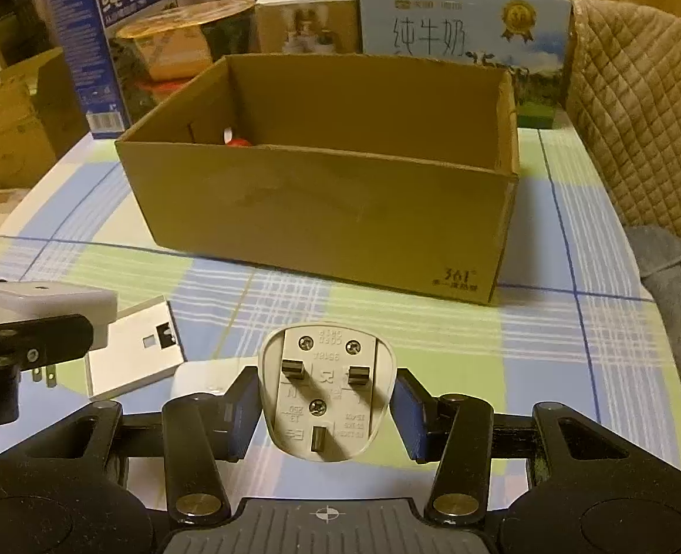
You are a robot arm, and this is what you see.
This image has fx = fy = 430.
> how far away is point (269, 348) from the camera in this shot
13.9 cm
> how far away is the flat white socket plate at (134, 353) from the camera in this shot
34.3 cm
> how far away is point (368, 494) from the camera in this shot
25.7 cm
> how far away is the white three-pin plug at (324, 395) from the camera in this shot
13.4 cm
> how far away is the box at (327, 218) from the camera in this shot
33.7 cm
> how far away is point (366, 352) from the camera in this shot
13.9 cm
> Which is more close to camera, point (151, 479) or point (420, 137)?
point (151, 479)
